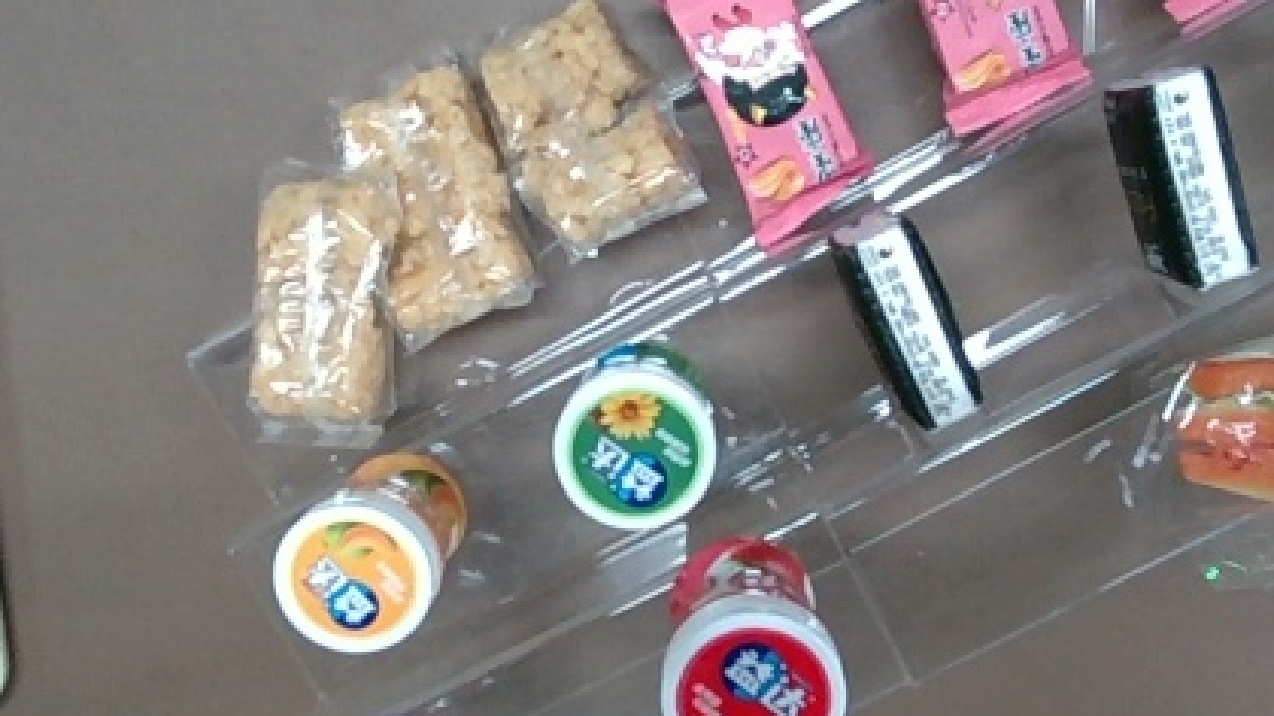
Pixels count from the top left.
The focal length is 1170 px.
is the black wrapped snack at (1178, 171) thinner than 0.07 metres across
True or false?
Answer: true
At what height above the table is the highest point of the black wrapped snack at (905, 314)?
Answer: 0.144 metres
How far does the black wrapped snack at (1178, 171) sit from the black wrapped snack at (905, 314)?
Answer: 0.105 metres
